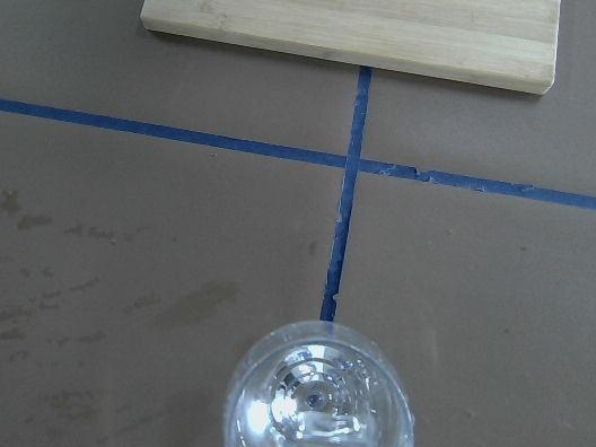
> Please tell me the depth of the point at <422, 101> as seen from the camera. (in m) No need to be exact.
Roughly 0.41 meters from the viewpoint.
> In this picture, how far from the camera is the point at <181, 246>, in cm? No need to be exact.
39 centimeters or so.
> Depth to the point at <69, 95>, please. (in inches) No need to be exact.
Maybe 16 inches.
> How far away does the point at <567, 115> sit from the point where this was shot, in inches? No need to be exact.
16 inches.
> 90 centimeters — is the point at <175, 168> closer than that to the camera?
Yes
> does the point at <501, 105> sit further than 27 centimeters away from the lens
Yes
